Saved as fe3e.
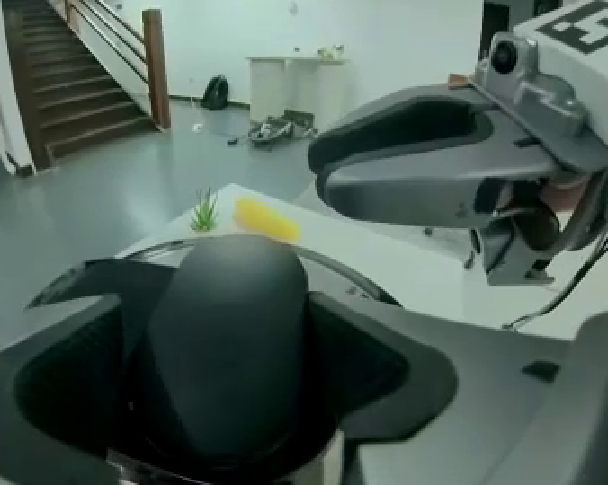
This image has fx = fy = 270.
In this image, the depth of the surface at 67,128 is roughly 1.69 m.
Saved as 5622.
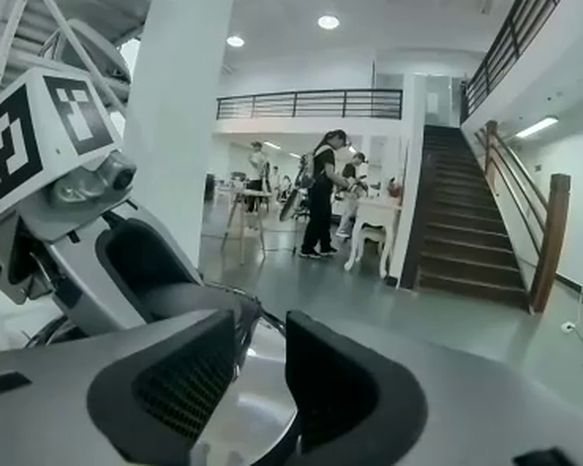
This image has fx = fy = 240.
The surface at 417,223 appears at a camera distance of 2.16 m.
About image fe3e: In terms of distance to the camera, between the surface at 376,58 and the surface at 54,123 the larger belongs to the surface at 376,58.
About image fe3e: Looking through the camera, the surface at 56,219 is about 1.16 m away.
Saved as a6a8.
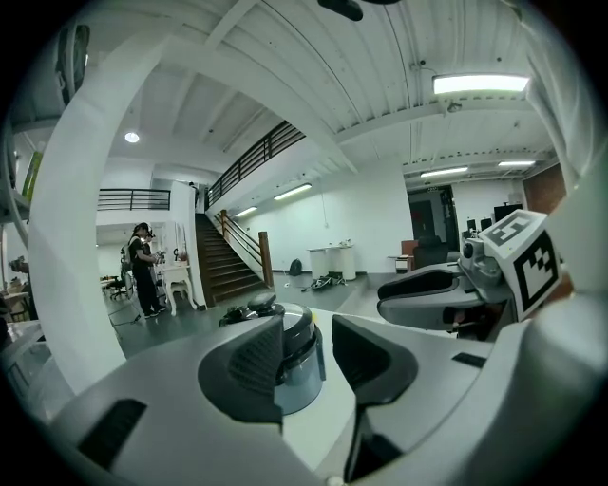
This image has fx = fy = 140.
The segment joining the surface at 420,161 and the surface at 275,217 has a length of 4.52 m.
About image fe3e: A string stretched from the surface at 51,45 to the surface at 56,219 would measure 2.85 m.
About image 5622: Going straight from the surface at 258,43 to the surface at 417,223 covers 7.25 m.
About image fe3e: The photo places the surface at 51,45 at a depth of 1.74 m.
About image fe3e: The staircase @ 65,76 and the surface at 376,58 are 3.48 m apart.
